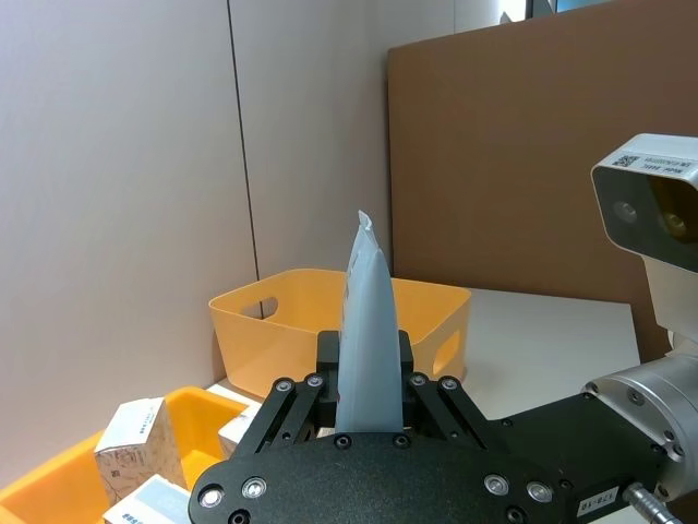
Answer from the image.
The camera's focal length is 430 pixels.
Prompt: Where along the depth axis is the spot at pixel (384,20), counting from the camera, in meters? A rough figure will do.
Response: Around 0.92 m.

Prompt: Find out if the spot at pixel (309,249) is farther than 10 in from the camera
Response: Yes.

